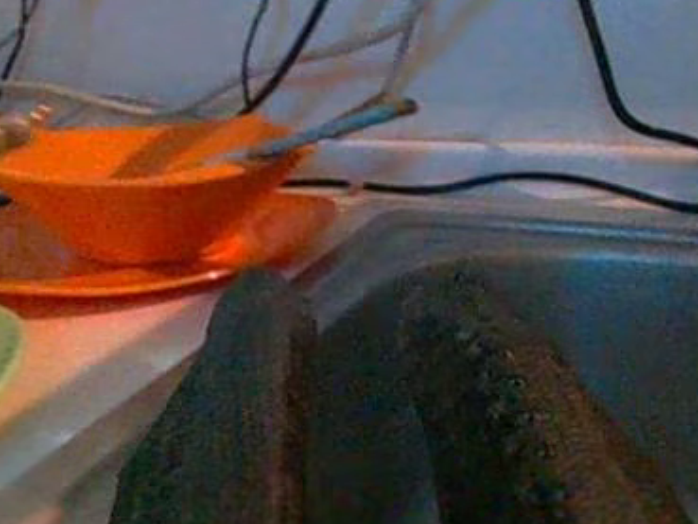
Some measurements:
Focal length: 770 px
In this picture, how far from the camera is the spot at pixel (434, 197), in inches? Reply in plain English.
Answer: The spot at pixel (434, 197) sits 20.0in from the camera.
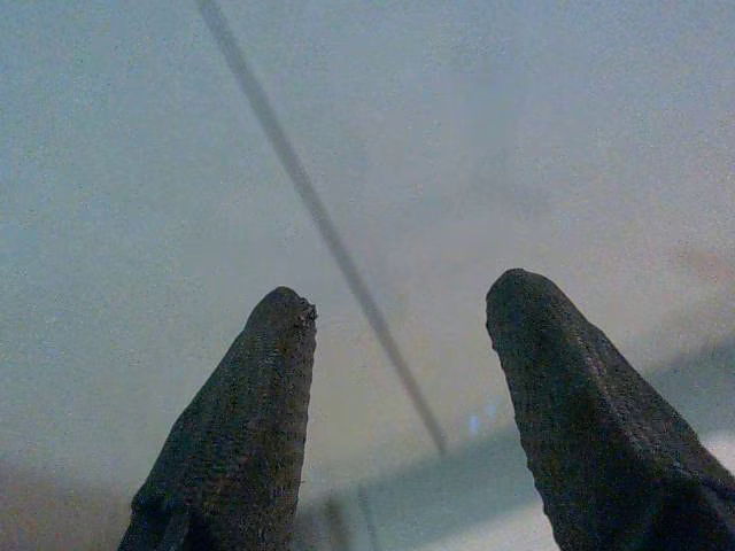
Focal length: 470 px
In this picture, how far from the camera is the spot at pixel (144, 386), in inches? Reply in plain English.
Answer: The spot at pixel (144, 386) sits 14.3in from the camera.
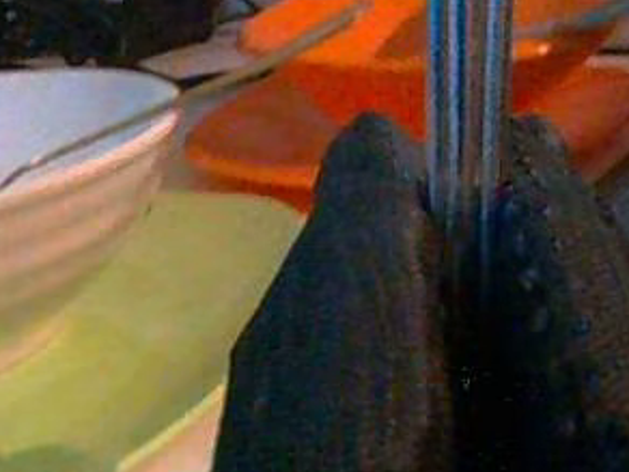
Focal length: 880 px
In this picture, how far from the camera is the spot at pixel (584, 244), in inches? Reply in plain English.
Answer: The spot at pixel (584, 244) sits 2.7in from the camera.
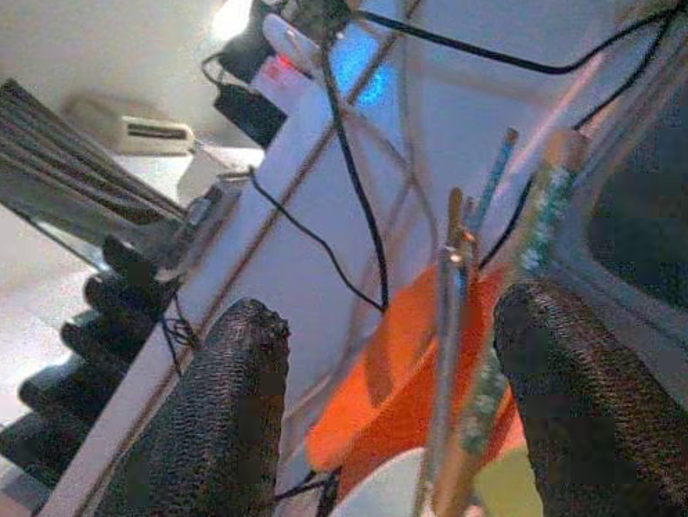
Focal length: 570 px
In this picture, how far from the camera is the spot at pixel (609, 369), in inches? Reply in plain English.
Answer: The spot at pixel (609, 369) sits 2.9in from the camera.
